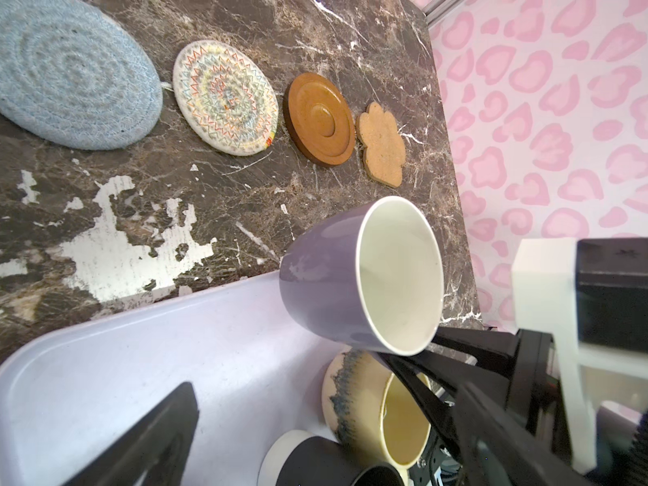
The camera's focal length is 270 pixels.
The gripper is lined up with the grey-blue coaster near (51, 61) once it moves 18.1 centimeters to the left and 10.8 centimeters up.
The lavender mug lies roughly 13.2 centimeters from the fingertips.
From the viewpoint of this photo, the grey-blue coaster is 18.4 centimeters away.
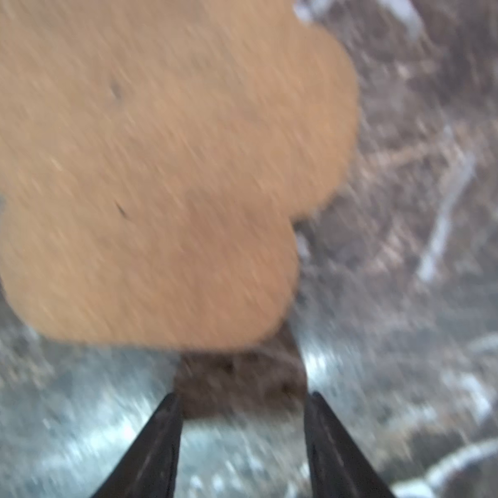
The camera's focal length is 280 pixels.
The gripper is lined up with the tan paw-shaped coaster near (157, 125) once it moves 2.3 centimeters to the left and 8.1 centimeters up.
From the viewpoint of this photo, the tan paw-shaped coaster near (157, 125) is 8.0 centimeters away.
